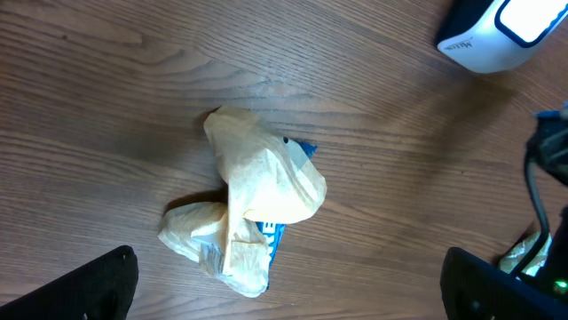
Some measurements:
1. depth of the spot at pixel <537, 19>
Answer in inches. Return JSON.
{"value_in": 12.0}
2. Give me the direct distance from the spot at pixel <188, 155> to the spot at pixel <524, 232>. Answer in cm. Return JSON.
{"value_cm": 57.2}
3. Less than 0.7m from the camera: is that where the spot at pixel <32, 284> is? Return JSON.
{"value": true}
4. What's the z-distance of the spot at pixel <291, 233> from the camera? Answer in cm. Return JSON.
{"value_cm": 37.7}
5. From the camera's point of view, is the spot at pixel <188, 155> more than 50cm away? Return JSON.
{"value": false}
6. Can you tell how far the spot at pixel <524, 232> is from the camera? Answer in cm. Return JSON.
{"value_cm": 50.0}
